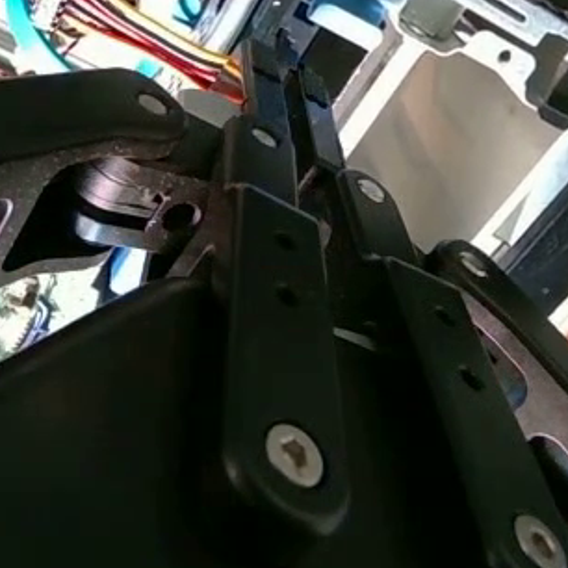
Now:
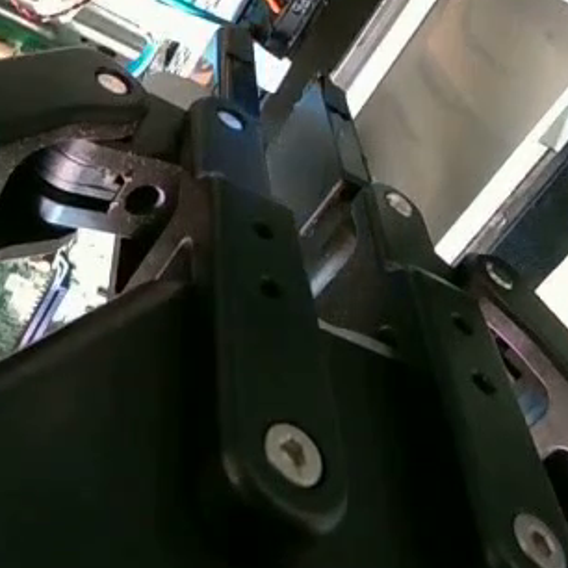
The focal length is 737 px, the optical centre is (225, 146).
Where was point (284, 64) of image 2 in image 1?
hidden
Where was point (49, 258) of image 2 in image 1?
[28, 303]
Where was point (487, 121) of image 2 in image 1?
[452, 191]
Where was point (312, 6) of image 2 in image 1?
hidden
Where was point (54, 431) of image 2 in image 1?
on the gripper
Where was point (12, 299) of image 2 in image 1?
out of view
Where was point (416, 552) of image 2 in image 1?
on the gripper
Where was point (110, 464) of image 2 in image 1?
on the gripper
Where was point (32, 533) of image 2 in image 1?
on the gripper
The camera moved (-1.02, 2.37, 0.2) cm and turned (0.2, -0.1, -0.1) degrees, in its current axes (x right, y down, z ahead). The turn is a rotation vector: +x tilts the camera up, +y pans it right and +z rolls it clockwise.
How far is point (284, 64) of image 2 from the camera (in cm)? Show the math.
Match in image 1: hidden, so can't triangulate
Depth ≈ 18.1 cm
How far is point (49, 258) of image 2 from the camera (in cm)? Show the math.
Match in image 1: (28, 303)
Lens distortion: small
With the camera's turn undone = (28, 303) rotated by (-0.2, 0.1, 0.1) degrees = (29, 305)
Disparity in y = 305 - 258 = 47 px
Pixels from centre = 305 - 146 = 159 px
Depth = (focal length * move down - pixels from centre * move ahead) / disparity = (737 * 2.37 - 159 * 0.2) / 47 = (1746.69 - 31.8) / 47 = 1714.89 / 47 = 36.5 cm
